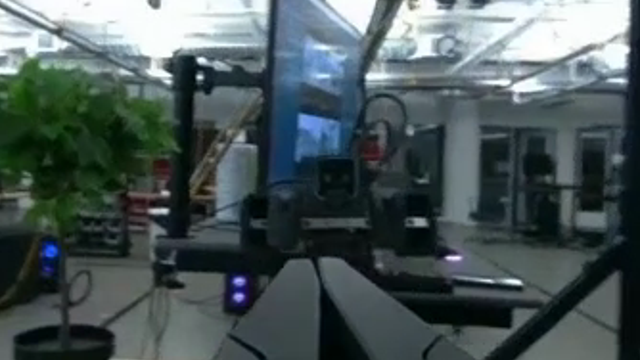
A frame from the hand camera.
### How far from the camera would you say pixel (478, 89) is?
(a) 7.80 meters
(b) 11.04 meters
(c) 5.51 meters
c

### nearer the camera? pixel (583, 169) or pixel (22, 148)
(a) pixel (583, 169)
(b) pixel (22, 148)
b

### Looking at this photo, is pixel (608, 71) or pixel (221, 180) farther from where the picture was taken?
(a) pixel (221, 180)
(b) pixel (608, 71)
b

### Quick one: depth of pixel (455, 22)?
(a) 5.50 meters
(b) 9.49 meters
a

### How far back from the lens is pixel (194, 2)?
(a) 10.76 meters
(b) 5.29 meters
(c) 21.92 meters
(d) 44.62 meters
b

